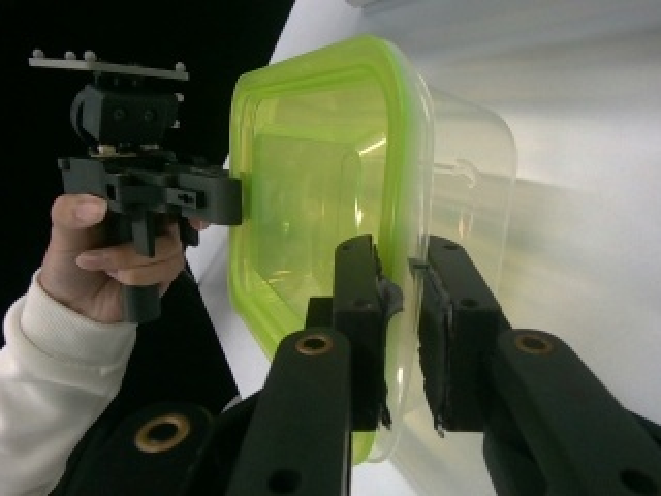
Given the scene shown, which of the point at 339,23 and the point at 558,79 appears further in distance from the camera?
the point at 339,23

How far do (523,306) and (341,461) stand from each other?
4.35 inches

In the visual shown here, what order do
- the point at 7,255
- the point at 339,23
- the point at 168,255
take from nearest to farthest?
the point at 168,255, the point at 339,23, the point at 7,255

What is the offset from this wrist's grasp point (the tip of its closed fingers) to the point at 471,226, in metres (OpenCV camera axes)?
(0.032, -0.014, 0.037)

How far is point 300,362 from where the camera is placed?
6.4 centimetres

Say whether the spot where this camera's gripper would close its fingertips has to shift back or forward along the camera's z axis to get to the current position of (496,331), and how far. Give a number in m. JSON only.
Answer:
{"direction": "back", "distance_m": 0.039}

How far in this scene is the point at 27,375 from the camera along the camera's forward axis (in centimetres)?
32.7

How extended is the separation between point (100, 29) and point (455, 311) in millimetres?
1121

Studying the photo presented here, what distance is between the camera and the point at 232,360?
31.9 centimetres

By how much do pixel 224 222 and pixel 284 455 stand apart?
0.189m

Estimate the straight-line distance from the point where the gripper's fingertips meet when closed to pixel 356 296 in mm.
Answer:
36

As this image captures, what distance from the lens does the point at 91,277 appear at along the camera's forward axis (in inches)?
12.01

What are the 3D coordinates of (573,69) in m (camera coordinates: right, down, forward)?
(0.085, -0.062, 0.151)

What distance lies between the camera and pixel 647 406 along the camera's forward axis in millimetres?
103

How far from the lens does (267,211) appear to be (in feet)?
0.697

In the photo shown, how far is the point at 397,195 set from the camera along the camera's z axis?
9.0 centimetres

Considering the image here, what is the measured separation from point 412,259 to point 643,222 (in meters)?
0.073

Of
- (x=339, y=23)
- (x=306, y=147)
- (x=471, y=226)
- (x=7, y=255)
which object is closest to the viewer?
(x=471, y=226)

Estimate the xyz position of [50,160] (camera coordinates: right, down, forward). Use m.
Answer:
(-0.606, -0.191, 1.010)

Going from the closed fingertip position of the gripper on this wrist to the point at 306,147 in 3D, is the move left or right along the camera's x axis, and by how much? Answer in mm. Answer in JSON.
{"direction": "left", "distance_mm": 25}

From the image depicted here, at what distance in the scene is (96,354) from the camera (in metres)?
0.335

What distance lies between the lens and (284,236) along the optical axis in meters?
0.204

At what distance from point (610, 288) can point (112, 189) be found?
0.238m

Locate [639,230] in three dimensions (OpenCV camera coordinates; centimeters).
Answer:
(8.4, -0.5, 11.7)

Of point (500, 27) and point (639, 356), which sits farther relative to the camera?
point (500, 27)

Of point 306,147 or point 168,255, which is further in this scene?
point 168,255
